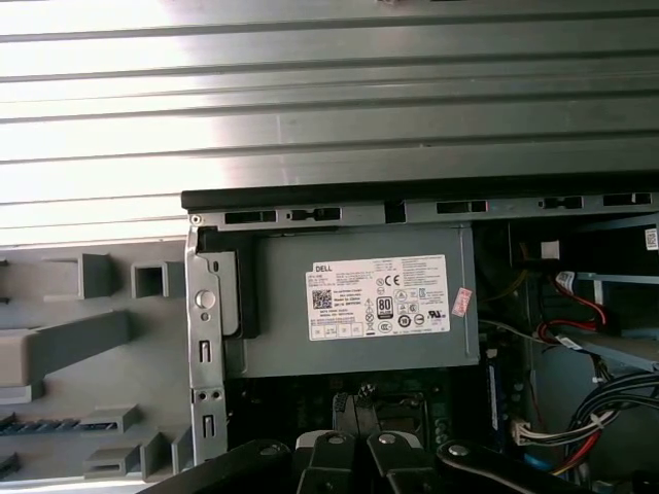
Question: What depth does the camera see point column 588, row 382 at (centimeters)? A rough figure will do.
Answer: The depth of point column 588, row 382 is 38 centimeters.

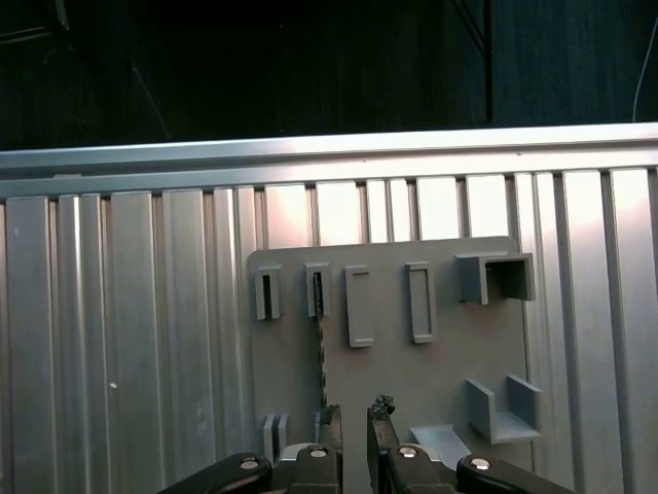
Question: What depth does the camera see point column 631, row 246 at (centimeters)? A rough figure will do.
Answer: The depth of point column 631, row 246 is 33 centimeters.

